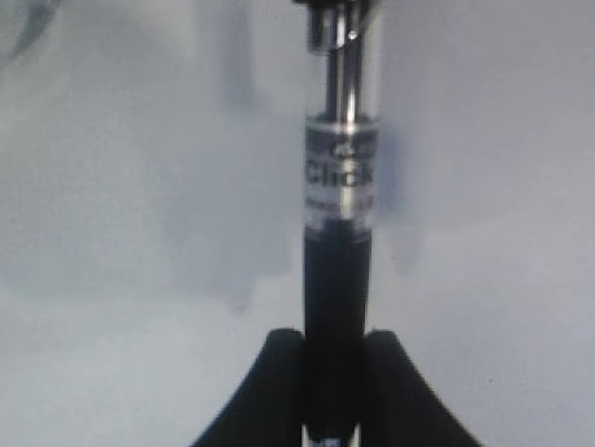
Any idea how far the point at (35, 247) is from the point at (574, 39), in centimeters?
14.1
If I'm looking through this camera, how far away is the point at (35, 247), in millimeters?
165
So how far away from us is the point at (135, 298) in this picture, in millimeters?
168
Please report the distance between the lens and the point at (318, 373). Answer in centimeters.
11.5
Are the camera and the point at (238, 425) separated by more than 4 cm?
yes
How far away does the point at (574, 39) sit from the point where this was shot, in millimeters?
149
